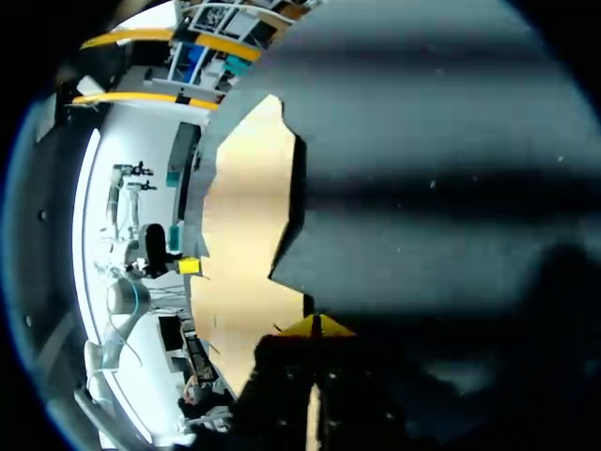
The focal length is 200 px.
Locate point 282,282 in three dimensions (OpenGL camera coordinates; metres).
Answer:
(-0.023, -0.029, -0.138)

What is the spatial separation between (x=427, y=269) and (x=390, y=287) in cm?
1.9

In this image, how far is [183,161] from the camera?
3.337 ft

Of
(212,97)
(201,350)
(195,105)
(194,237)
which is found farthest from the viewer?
(212,97)

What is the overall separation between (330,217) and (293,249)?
3.7 centimetres

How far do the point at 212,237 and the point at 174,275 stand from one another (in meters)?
2.914

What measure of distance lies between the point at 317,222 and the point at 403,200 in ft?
0.171

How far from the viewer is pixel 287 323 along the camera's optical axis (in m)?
0.129

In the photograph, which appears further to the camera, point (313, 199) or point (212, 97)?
point (212, 97)

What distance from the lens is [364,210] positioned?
0.299ft

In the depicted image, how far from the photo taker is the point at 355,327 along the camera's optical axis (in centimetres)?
9.1

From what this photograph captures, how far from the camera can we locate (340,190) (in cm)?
10.2

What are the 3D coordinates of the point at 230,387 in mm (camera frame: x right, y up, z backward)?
(-158, -276, -270)

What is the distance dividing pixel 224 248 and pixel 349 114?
205 millimetres

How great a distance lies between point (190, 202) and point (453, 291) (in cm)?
68.8

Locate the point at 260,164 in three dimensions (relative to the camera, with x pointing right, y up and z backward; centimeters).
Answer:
(-5.0, 7.1, -16.8)

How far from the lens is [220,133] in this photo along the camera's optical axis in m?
0.330

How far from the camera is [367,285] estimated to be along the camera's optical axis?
0.290 ft

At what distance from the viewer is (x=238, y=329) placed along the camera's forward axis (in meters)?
0.202

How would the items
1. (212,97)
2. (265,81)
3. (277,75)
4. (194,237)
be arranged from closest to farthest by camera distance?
(277,75)
(265,81)
(194,237)
(212,97)

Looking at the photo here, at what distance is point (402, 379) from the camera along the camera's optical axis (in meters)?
0.069

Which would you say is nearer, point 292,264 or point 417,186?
point 417,186

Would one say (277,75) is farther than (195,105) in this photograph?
No
